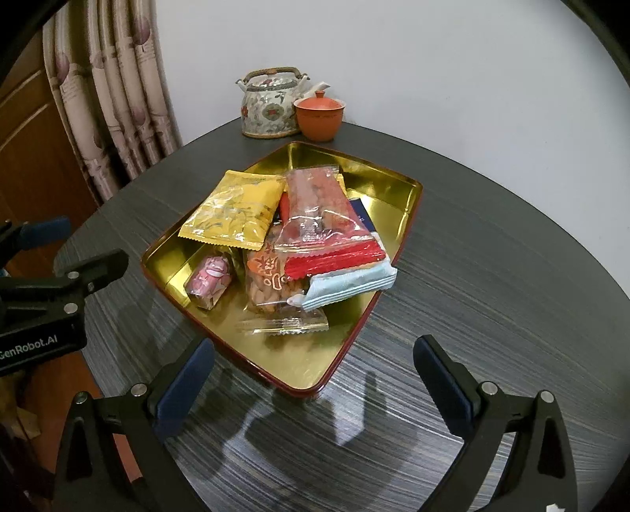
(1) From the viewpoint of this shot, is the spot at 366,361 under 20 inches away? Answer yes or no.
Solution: Yes
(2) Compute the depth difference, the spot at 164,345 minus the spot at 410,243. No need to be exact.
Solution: -3 inches
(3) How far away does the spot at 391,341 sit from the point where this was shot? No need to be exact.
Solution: 7 inches
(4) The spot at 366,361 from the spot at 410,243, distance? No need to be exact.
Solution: 5 inches
